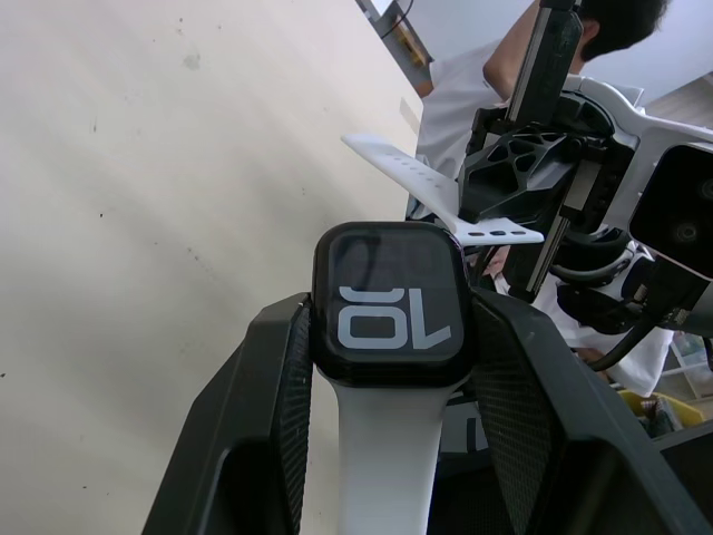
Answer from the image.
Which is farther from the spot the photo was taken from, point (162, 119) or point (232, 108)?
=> point (232, 108)
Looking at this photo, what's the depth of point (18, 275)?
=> 13.3 centimeters
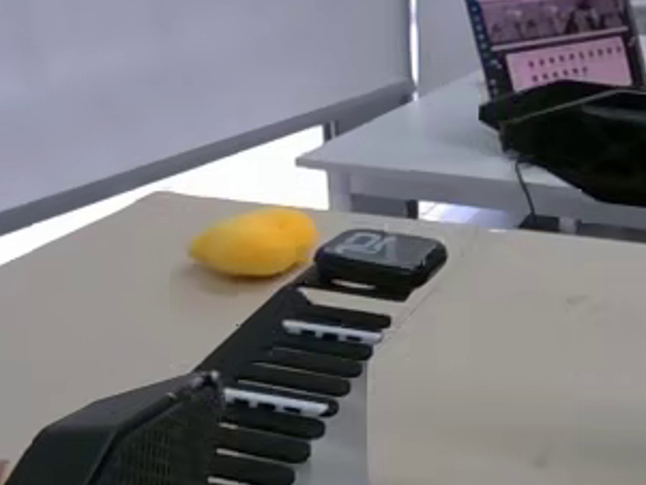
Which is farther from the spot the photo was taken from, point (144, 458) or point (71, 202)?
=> point (71, 202)
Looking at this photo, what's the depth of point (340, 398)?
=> 21.1 centimeters
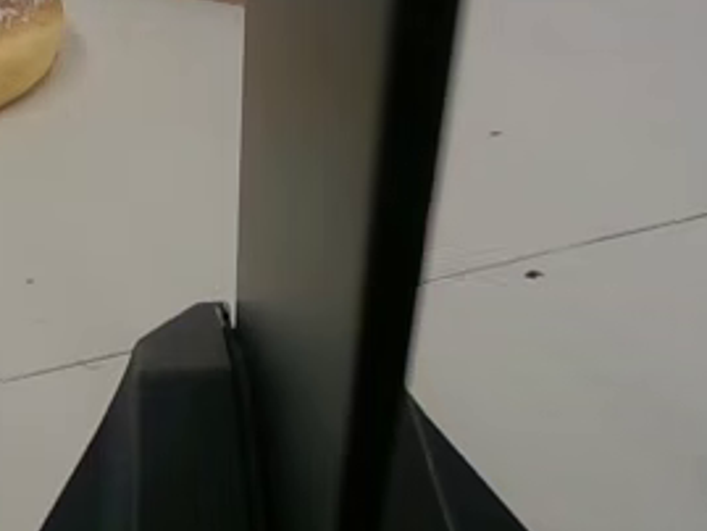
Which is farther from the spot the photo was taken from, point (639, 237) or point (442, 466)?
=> point (639, 237)
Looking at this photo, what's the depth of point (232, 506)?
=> 6.9 centimeters
